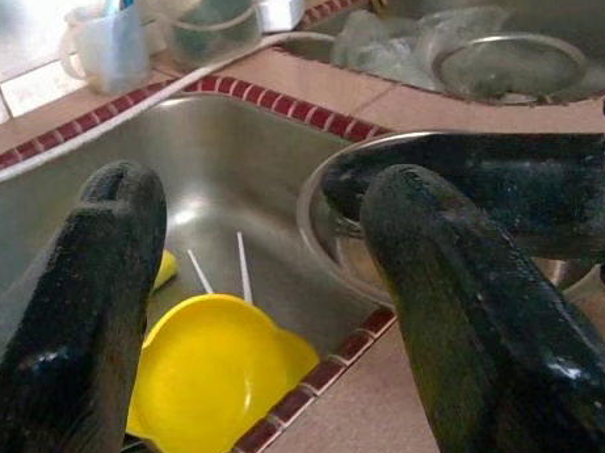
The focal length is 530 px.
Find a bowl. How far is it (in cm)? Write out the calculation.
Pixel: (204, 377)
Opposite edges: (141, 439), (266, 314)
Span in pixels = √((266 − 141)² + (439 − 314)²) = 177 px
Real span ≈ 11.0 cm
Depth = focal length × real span / span in pixels = 530 × 11.0 / 177 = 32.9 cm
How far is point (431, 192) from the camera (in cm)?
8.7
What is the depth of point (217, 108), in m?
0.509
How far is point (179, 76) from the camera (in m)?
0.531
